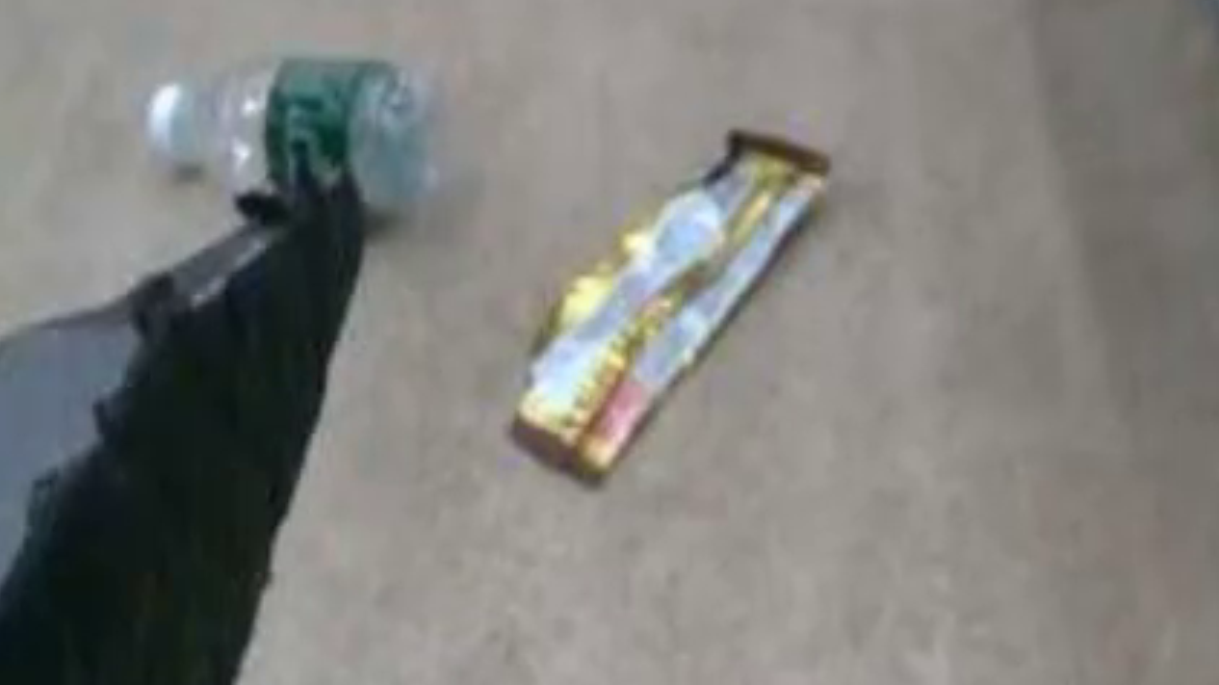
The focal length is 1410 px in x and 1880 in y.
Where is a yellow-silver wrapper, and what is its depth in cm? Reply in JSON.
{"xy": [651, 307], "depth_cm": 68.3}
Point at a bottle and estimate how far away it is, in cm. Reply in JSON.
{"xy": [296, 119], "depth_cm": 70.7}
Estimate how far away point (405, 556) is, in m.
0.587
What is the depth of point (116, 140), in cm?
79.9
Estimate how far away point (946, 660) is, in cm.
55.1
